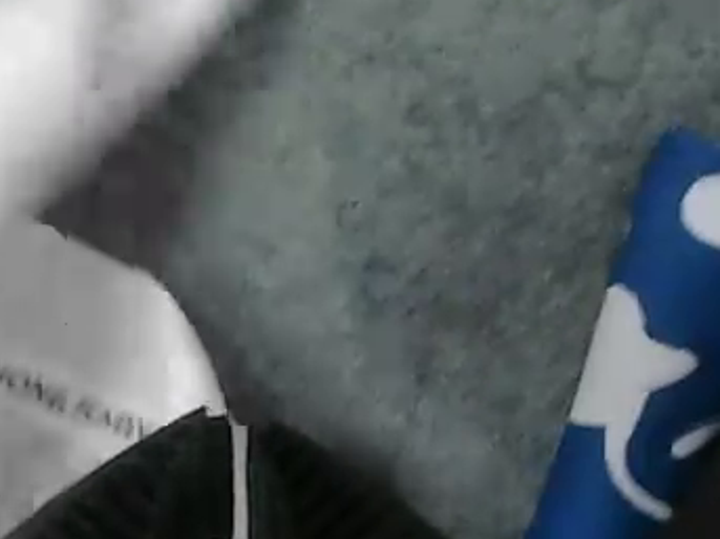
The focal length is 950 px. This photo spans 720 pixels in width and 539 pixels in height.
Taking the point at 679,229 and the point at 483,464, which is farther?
the point at 483,464

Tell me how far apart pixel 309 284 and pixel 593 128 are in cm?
4.9

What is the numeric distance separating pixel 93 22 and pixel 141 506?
7.1cm

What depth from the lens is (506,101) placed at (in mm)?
145

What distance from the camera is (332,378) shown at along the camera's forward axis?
0.154 m

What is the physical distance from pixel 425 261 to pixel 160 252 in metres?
0.041

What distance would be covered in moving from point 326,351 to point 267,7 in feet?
0.176

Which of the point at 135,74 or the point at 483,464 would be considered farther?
the point at 483,464

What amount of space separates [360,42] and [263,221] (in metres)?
0.030

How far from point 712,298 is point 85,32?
9.7 centimetres

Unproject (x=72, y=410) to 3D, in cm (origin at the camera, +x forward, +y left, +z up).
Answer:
(15.1, 4.7, -2.3)

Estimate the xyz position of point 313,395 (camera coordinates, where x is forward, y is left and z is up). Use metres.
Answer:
(0.155, 0.008, -0.021)

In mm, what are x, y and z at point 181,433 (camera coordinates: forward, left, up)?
(123, 23, -22)

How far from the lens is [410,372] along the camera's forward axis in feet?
0.508

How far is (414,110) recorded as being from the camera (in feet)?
0.472

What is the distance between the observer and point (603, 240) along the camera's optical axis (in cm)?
15.1

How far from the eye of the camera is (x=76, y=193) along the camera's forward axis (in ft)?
0.471

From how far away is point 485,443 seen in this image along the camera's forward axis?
159 millimetres

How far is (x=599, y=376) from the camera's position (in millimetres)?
147

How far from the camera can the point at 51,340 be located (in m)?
0.148
